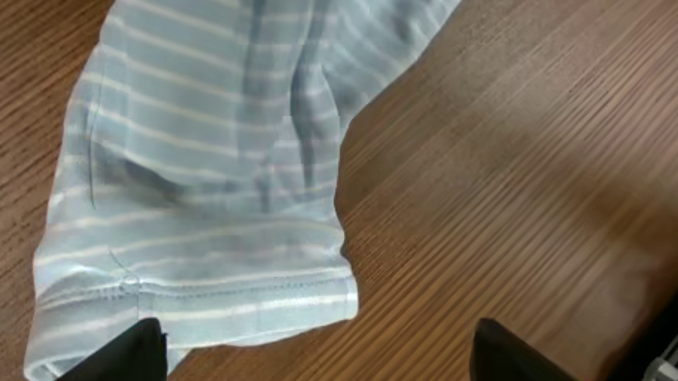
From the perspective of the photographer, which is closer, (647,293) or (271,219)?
(271,219)

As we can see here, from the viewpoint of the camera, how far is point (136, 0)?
0.157 meters

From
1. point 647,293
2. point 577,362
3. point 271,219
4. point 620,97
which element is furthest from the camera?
point 647,293

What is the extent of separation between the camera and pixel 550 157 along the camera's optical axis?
0.281 meters

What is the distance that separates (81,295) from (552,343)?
0.294m

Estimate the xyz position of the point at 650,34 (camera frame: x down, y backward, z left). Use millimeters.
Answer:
(-96, -298, -192)

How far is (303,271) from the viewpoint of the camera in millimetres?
186

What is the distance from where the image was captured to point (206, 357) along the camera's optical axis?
207 millimetres

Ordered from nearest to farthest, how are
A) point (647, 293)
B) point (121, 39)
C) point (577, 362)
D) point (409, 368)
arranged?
point (121, 39) → point (409, 368) → point (577, 362) → point (647, 293)

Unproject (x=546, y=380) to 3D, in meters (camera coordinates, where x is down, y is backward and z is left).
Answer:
(0.027, -0.070, -0.029)

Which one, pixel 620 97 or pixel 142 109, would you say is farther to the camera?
pixel 620 97

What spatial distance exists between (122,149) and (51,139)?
2.4 cm

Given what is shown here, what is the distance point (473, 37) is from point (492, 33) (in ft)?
0.042

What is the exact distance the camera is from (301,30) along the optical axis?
18.8 centimetres

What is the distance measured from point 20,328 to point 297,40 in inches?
5.73

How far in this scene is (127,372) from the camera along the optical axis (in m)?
0.077

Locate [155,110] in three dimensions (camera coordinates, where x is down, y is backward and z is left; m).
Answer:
(-0.027, -0.162, 0.063)

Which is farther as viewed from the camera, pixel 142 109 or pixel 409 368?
pixel 409 368

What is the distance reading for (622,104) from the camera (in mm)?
301

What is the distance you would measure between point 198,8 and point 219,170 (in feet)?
0.191

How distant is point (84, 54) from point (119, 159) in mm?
37

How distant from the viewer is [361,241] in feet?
0.757

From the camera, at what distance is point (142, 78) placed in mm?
161
